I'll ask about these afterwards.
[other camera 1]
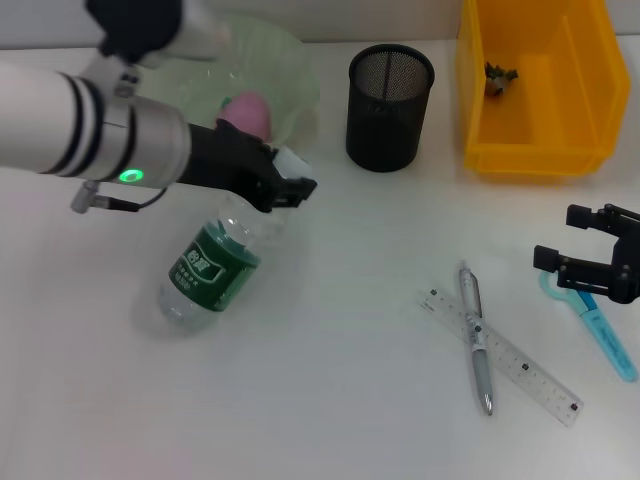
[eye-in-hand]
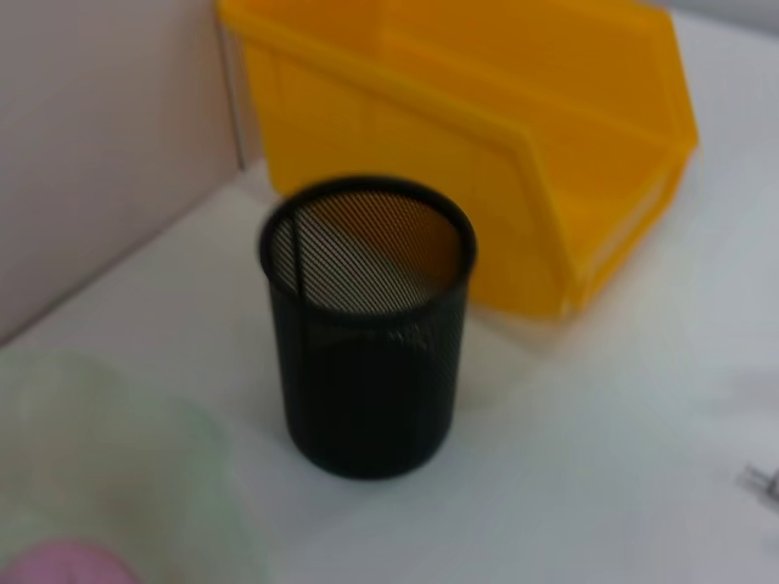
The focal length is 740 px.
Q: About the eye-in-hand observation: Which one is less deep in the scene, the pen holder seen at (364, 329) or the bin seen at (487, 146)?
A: The pen holder
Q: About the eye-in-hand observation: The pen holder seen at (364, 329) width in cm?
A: 7.2 centimeters
